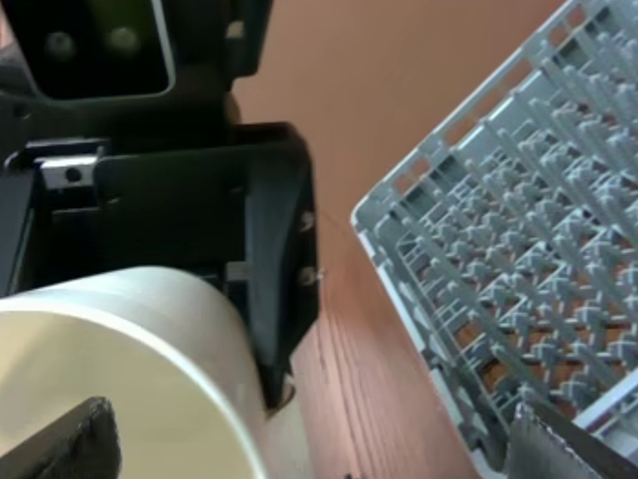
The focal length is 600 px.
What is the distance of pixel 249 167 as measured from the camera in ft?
0.616

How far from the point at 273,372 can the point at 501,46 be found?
0.858 metres

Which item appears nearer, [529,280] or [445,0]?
[529,280]

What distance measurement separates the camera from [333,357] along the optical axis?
85.9 cm

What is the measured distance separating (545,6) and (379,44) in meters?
0.256

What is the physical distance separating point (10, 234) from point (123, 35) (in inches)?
2.59

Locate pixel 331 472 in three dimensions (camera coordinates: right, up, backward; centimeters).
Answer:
(1.5, -27.6, -71.6)

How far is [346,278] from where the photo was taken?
38.07 inches

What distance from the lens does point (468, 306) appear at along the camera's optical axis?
26.97 inches

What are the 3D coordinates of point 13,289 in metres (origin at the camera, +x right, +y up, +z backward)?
(-0.081, -0.013, -0.157)

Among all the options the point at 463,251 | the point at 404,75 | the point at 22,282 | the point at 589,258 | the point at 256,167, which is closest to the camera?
the point at 22,282

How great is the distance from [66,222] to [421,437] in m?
0.535

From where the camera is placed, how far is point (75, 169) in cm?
19.2

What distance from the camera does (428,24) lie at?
857 millimetres

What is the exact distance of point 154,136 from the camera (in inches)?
7.93

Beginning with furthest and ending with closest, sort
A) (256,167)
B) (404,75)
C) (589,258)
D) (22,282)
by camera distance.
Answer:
1. (404,75)
2. (589,258)
3. (256,167)
4. (22,282)

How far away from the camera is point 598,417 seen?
40.6cm

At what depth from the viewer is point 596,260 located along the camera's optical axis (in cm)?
58.7

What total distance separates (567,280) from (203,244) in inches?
19.79

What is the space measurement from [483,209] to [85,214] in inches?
25.08

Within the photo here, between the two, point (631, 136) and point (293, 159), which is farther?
point (631, 136)

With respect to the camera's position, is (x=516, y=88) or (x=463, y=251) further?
(x=516, y=88)

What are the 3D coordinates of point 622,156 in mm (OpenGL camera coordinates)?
(328, 90, -639)
